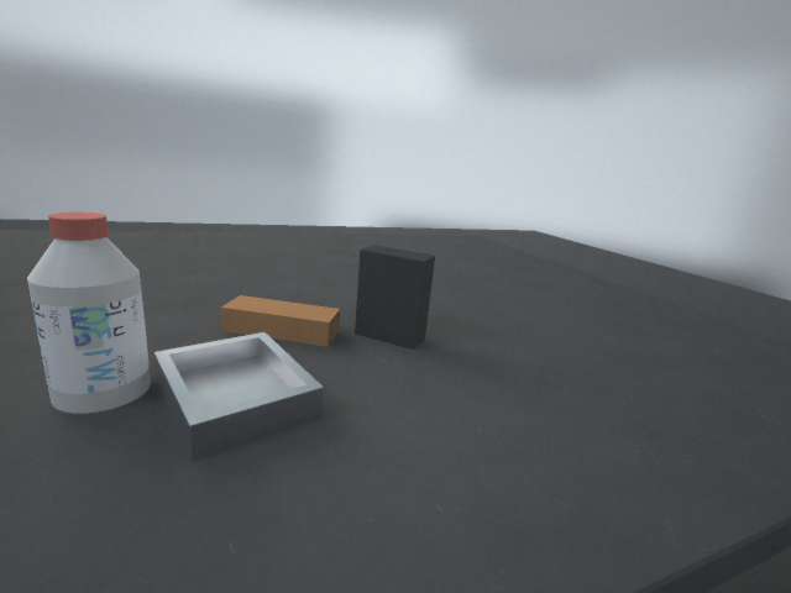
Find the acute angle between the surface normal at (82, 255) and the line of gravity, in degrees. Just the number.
55

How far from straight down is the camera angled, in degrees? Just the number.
72

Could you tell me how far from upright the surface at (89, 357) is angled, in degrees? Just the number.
0

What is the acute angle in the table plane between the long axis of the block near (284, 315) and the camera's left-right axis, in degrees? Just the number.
8

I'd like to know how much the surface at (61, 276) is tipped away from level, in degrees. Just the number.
56

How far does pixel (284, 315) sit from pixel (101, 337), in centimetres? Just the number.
16.0

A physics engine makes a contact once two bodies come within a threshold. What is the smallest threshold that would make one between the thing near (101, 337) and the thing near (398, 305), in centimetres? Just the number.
19.1

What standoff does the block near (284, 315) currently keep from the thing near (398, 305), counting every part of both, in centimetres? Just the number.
1.7

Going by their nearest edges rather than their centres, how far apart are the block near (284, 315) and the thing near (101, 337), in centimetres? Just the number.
9.5

